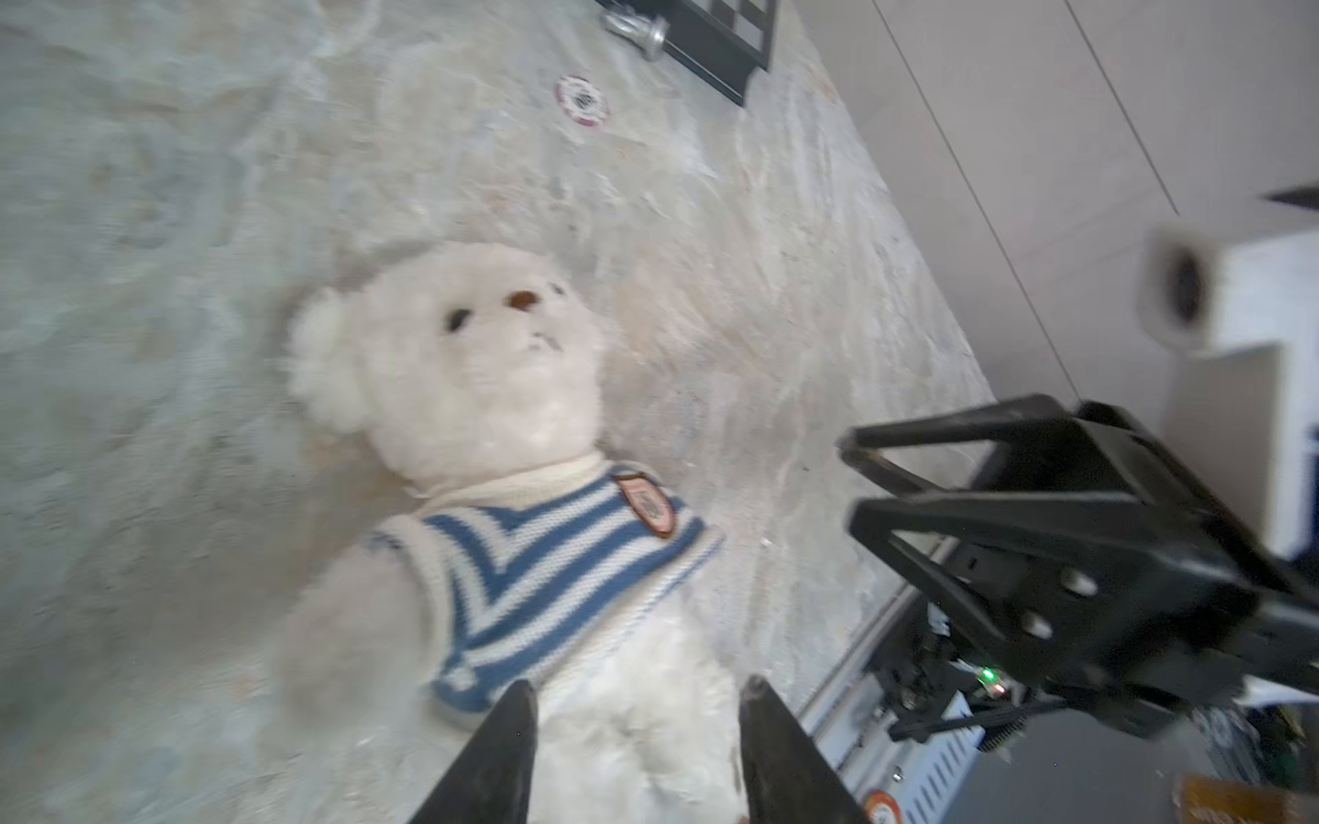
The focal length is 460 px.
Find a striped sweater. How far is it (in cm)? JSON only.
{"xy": [547, 556], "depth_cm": 18.4}
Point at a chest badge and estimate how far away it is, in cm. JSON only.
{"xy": [648, 502], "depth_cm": 22.4}
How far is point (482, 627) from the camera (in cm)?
17.2
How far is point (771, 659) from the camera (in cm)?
32.1
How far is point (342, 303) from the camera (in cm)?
24.0
